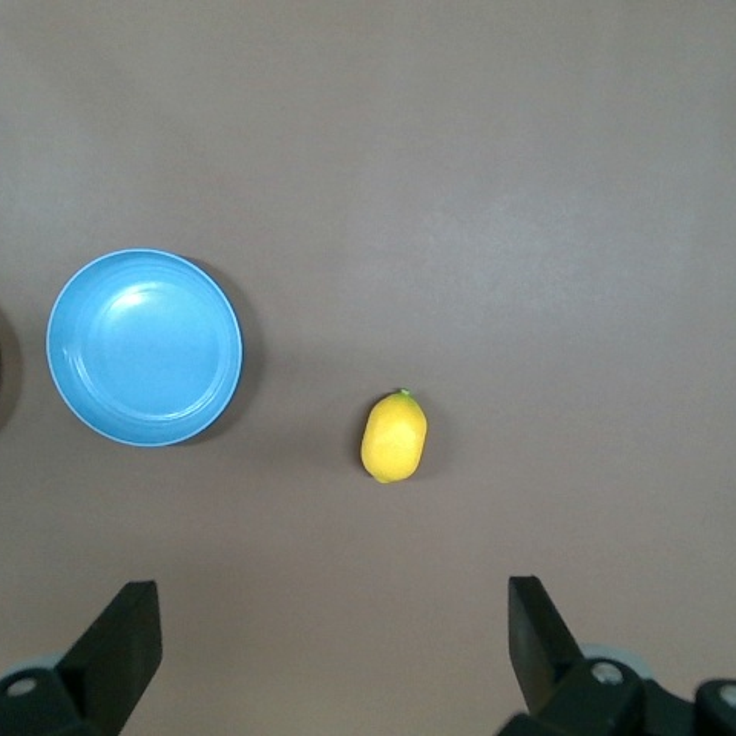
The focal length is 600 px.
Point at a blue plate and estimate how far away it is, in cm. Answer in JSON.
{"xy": [144, 336], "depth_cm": 61.3}
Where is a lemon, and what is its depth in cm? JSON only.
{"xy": [393, 443], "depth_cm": 55.5}
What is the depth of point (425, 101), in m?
0.58
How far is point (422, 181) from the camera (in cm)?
58.6
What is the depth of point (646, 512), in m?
0.62
